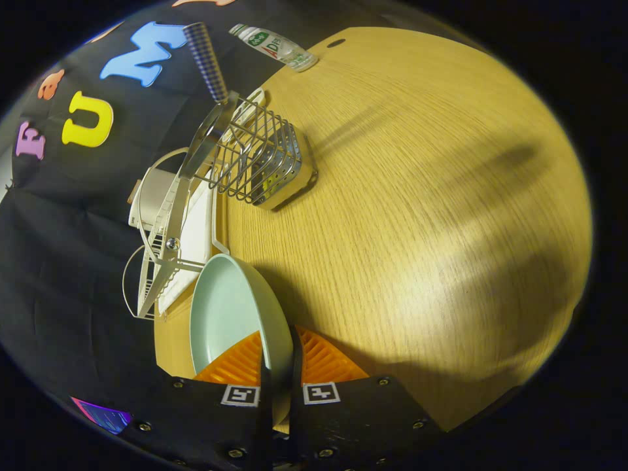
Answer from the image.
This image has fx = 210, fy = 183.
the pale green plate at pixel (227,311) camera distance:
19 centimeters
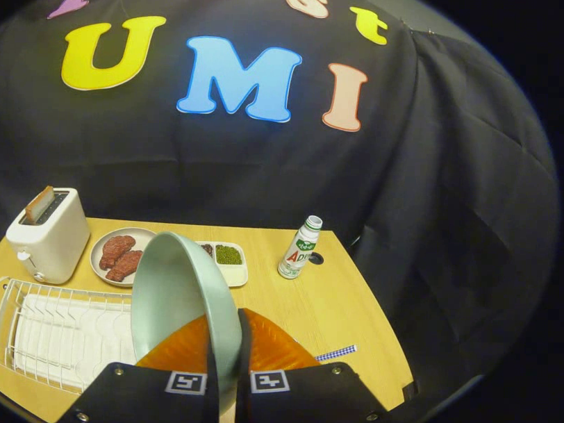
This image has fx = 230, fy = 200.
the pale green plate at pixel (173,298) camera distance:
19 centimeters
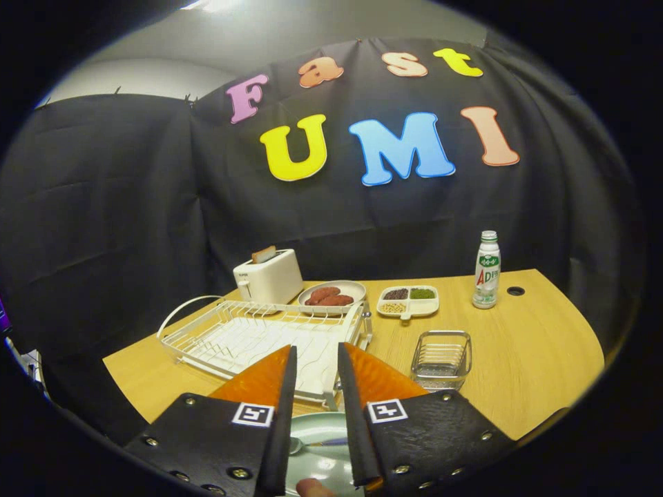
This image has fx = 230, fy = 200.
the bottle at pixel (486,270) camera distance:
40 centimeters
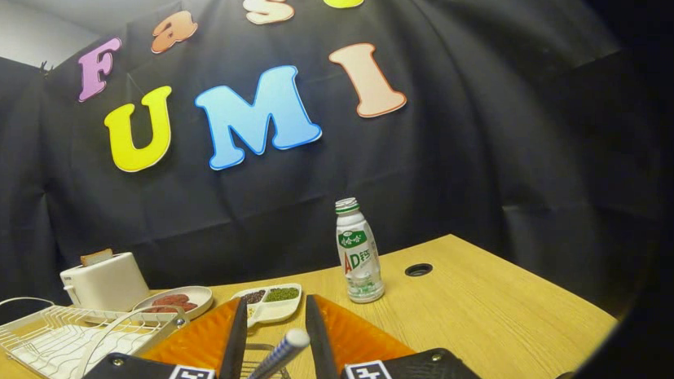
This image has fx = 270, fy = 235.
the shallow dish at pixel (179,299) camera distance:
49 centimeters
